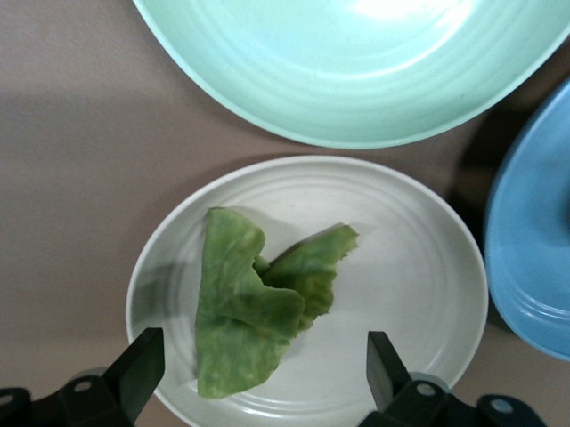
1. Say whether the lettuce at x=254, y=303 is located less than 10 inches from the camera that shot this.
Yes.
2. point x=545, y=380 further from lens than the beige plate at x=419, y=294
Yes.
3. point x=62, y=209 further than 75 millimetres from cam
Yes.
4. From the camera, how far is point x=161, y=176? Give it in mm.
180 millimetres.
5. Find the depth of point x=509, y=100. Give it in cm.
17.3 centimetres.
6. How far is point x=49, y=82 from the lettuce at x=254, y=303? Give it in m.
0.142 metres.
